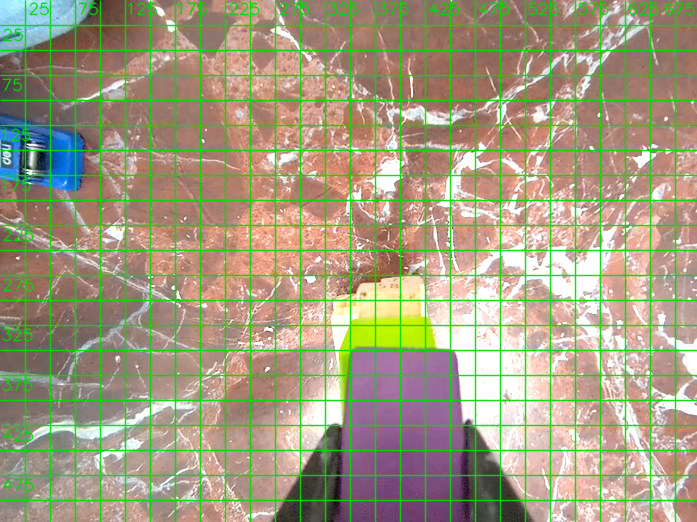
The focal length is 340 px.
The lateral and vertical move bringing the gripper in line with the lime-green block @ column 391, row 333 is 0.001m to the left and 0.009m up.
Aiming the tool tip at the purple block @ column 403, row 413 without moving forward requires 0.003m to the right and 0.015m up.
